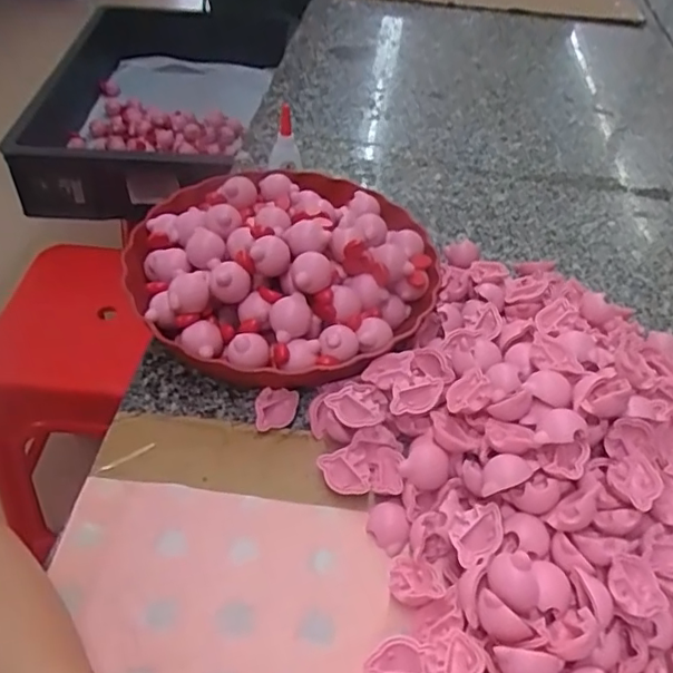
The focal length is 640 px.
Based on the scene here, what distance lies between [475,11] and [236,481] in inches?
35.21

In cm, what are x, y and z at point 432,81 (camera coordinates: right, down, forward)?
(12.2, -32.2, 80.4)

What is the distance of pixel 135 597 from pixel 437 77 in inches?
27.83

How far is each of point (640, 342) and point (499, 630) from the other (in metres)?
0.271

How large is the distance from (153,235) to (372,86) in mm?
415

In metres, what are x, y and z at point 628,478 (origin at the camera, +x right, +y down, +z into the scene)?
(0.167, 0.081, 0.362)

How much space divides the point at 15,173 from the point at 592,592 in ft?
2.940

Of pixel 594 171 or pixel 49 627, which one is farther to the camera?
pixel 594 171

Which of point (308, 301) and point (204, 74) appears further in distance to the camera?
point (204, 74)

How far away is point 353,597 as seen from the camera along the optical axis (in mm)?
361

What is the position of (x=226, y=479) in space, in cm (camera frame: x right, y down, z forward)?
(-7.0, 9.1, 40.4)

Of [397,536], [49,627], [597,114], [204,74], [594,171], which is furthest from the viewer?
[204,74]

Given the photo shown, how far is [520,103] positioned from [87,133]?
2.407 ft

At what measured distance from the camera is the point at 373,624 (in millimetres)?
351

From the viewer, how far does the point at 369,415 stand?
41.8 cm

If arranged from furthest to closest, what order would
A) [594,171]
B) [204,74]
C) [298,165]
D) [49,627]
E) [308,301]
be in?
[204,74]
[594,171]
[298,165]
[308,301]
[49,627]

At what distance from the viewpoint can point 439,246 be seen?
59.2 centimetres

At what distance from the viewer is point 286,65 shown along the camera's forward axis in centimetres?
81.2

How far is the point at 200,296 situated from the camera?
1.440 ft

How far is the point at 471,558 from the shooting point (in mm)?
349

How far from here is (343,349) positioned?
430 millimetres

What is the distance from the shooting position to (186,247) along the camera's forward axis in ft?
1.560

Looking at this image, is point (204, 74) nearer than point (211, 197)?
No
